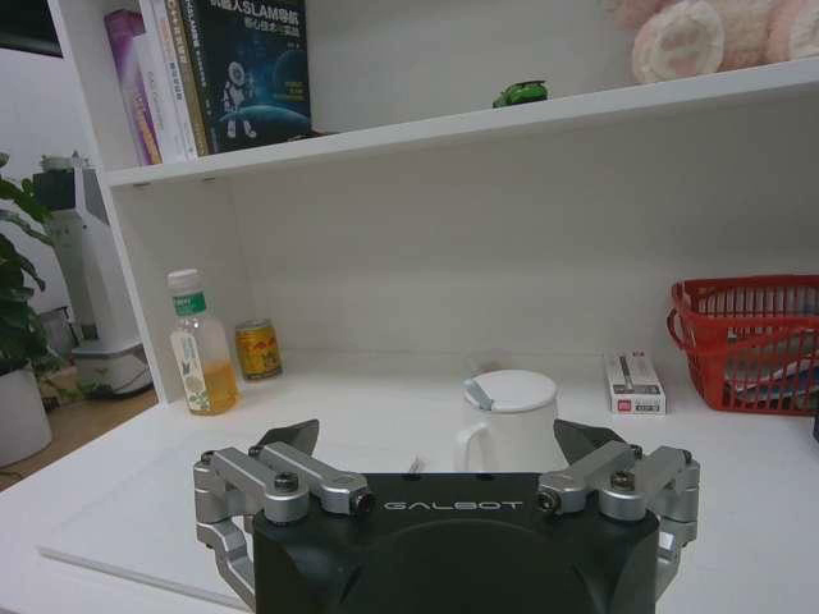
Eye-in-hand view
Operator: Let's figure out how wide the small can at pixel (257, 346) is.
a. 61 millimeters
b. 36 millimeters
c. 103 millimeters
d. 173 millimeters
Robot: a.
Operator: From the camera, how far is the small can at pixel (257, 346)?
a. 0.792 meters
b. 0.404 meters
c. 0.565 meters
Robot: a.
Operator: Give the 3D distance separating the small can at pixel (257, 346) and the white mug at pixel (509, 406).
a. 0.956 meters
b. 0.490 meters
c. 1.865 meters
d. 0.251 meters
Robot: b.
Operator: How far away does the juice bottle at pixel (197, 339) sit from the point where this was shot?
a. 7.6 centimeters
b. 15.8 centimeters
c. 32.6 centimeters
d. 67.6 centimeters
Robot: d.
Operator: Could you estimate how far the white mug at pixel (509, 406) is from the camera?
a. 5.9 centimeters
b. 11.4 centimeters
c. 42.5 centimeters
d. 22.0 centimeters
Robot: c.
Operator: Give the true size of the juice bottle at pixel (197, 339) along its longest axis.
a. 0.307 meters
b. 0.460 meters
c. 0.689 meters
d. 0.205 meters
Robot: d.
